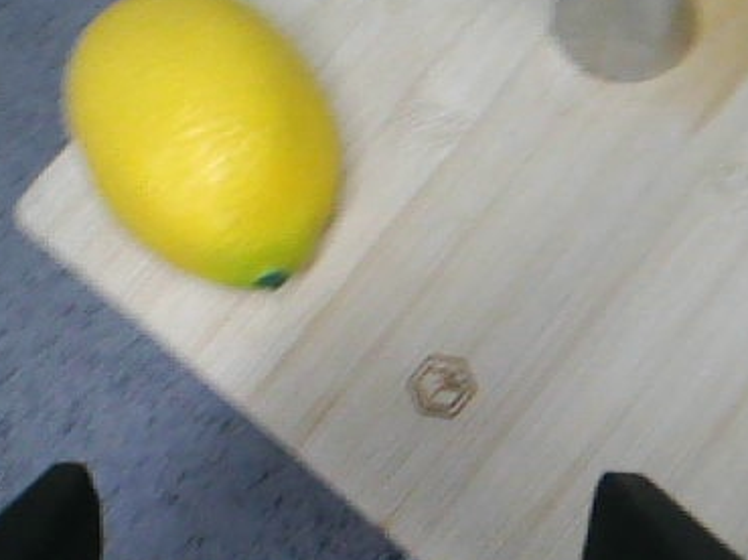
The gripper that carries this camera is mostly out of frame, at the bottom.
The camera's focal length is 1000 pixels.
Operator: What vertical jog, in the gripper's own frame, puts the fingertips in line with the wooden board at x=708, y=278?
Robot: down by 2.7 cm
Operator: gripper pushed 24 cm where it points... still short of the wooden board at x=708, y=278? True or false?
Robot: false
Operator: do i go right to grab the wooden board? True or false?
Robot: true
